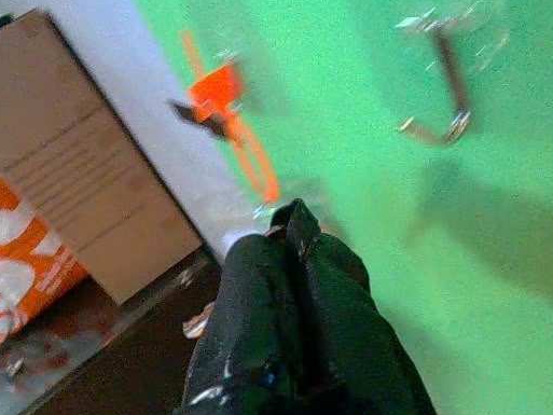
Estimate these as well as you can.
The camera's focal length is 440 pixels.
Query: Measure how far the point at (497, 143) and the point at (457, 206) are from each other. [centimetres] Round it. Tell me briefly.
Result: 3 cm
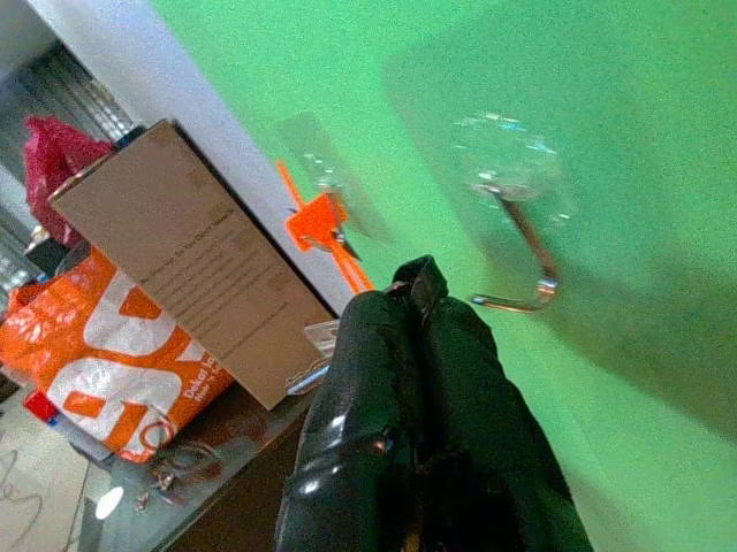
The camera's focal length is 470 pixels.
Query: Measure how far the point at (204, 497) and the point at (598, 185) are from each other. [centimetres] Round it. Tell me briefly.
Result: 69 cm
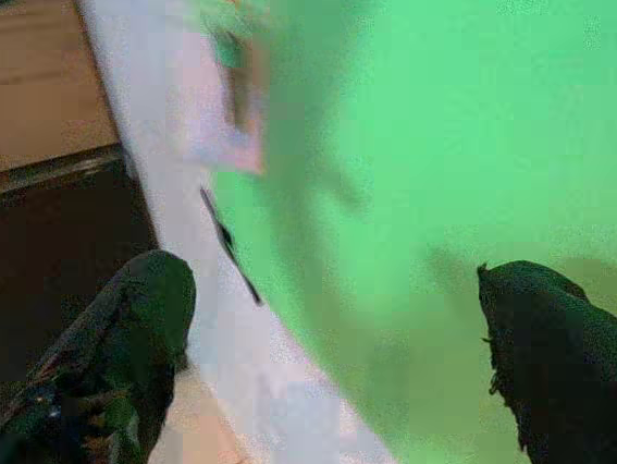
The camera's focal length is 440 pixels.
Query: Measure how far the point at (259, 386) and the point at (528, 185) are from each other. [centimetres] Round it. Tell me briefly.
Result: 47 cm
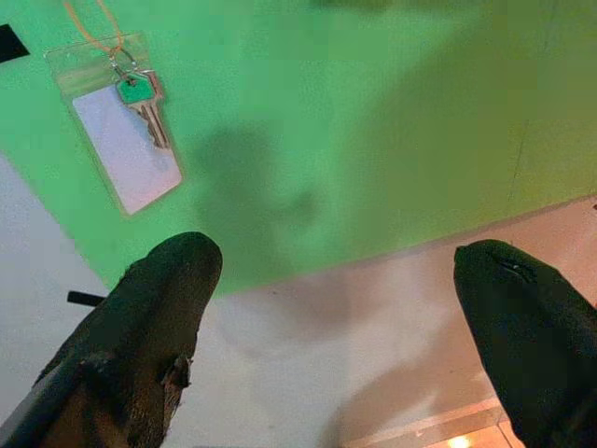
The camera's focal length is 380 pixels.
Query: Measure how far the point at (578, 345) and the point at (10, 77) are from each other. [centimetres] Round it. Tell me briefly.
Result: 30 cm
